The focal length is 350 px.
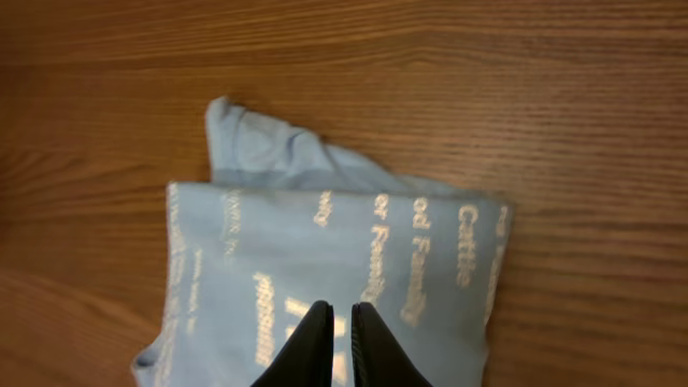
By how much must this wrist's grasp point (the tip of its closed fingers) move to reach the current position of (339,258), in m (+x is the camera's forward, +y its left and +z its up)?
(0.100, 0.001, -0.002)

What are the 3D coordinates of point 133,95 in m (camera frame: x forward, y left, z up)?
(0.305, 0.182, 0.085)

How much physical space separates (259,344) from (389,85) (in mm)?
180

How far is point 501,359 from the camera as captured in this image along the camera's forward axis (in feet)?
0.629

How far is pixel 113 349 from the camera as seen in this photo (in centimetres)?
29.1

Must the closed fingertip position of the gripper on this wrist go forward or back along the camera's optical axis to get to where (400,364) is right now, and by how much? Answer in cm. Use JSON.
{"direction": "back", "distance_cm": 3.5}

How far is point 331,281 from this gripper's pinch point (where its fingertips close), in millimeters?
102

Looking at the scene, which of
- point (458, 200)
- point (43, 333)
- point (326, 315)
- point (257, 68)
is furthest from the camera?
point (43, 333)

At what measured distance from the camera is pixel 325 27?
245mm

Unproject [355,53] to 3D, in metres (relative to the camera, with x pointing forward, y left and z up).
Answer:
(0.236, -0.010, 0.094)

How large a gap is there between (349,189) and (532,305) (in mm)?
120

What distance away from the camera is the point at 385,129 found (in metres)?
0.224

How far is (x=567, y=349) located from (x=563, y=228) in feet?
0.209

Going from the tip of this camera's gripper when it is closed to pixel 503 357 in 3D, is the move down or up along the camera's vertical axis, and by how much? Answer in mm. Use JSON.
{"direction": "down", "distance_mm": 57}

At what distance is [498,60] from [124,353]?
1.162ft

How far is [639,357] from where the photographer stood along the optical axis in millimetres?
171

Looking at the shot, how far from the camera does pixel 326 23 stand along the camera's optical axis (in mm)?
245

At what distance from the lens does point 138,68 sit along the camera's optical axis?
305mm

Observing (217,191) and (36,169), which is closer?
(217,191)

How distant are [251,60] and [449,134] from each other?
15.9 cm

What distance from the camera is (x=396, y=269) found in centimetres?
18.6

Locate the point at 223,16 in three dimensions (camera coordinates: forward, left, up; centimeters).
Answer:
(27.7, 9.4, 14.0)

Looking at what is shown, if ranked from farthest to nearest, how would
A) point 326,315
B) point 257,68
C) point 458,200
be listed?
1. point 257,68
2. point 458,200
3. point 326,315

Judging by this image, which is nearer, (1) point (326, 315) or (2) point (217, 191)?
(1) point (326, 315)

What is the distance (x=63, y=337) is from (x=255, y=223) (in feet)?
0.819

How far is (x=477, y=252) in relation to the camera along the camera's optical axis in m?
0.178

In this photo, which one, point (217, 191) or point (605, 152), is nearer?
point (605, 152)
